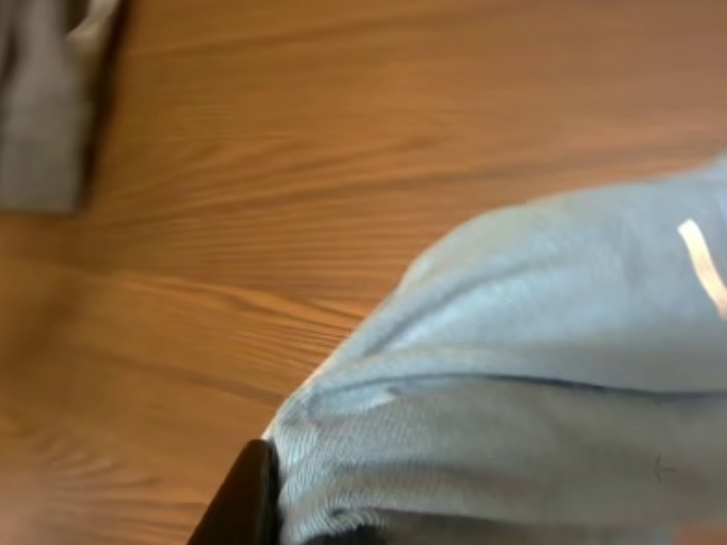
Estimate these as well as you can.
The estimated depth of point (x=28, y=188) from the camera is 522 millimeters.
The estimated depth of point (x=663, y=171) from the camera is 362 millimeters.
The estimated depth of point (x=381, y=177) from the camera is 432 millimeters.
The estimated depth of point (x=483, y=104) from the camera is 408 millimeters.
The estimated depth of point (x=158, y=319) from the camera is 504 millimeters.
The estimated depth of point (x=382, y=56) from the camera is 442 millimeters.
From the lens, point (x=227, y=164) is about 491 millimeters away.
